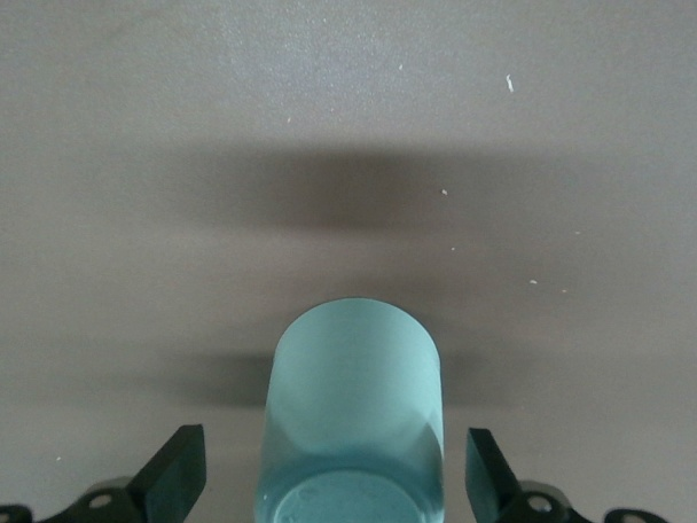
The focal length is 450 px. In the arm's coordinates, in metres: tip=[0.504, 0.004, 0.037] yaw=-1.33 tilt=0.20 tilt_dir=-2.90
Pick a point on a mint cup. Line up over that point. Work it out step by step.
Mint cup: at (352, 463)
Going straight down, the gripper lands at: (340, 438)
Offset right in the picture ≈ 0.005 m
Offset up in the picture ≈ 0.025 m (measured parallel to the ground, though from here the point appears below the landing spot)
Picture right, in the arm's axes = (cos(yaw), sin(yaw)) = (cos(-1.33), sin(-1.33)) = (0.238, -0.971)
Picture up, in the arm's axes = (-sin(yaw), cos(yaw)) = (0.971, 0.238)
Move = offset right × picture right + offset up × picture up = 0.005 × (0.238, -0.971) + 0.025 × (0.971, 0.238) = (0.025, 0.001) m
Target = tip + move = (0.504, 0.004) + (0.025, 0.001) = (0.529, 0.005) m
Distance to move = √(0.025² + 0.001²) = 0.025 m
Already lined up (within 0.02 m)? 0.025 ≥ 0.02, so no
